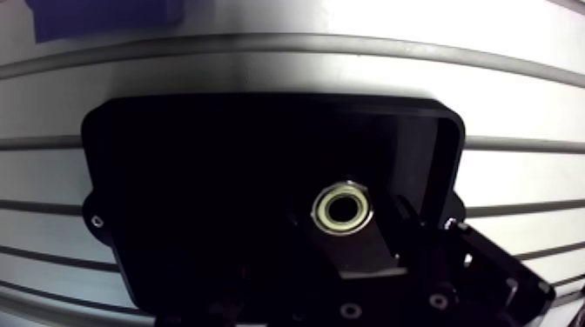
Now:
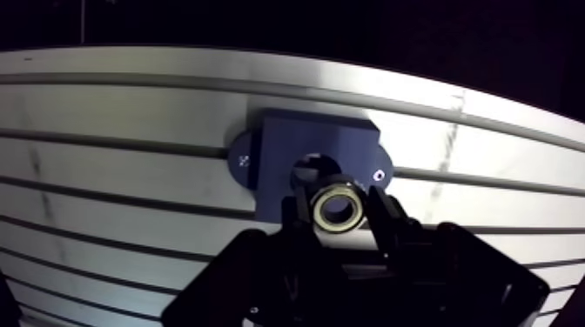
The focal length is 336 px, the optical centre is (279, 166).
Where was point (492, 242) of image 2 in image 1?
[480, 82]
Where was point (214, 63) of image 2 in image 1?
out of view
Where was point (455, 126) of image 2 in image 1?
out of view
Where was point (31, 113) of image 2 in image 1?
out of view
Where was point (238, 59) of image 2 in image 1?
out of view
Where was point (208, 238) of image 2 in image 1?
[28, 110]
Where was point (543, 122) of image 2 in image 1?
out of view
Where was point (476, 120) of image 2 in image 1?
out of view
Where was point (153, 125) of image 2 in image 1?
out of view
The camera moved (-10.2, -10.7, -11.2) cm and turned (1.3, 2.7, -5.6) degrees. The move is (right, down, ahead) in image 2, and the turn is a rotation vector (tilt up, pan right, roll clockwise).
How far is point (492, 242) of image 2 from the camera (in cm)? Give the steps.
Same point in image 1: (480, 82)
Lens distortion: too large to triangulate
Depth by eye ≈ 27.6 cm
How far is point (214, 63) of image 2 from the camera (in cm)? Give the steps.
Same point in image 1: out of view, so can't triangulate
Depth by eye ≈ 21.1 cm
